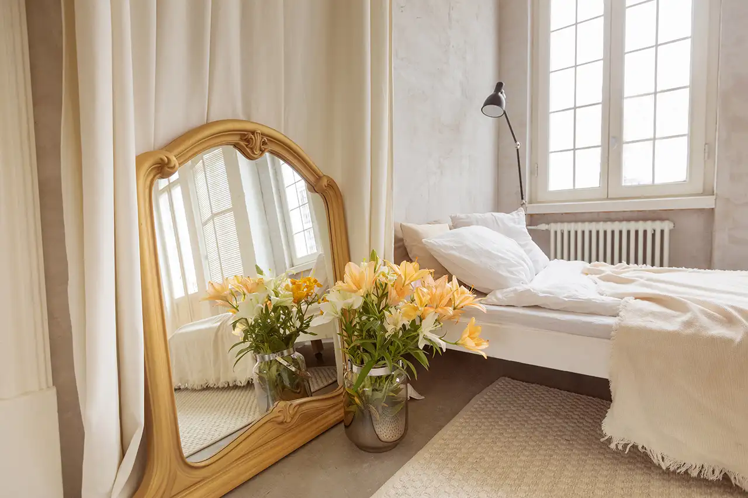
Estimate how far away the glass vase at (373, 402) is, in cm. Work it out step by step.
Edges: (360, 366), (360, 449)
Real size ≈ 25.8 cm
Size in the image = 449 − 366 = 83 px
Focal length ≈ 390 px
Depth = focal length × real size ÷ size in the image = 390 × 25.8 ÷ 83 = 121.2 cm
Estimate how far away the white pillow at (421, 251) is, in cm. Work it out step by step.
Edges: (436, 224), (436, 278)
Real size ≈ 24.3 cm
Size in the image = 278 − 224 = 54 px
Depth = focal length × real size ÷ size in the image = 390 × 24.3 ÷ 54 = 175.5 cm
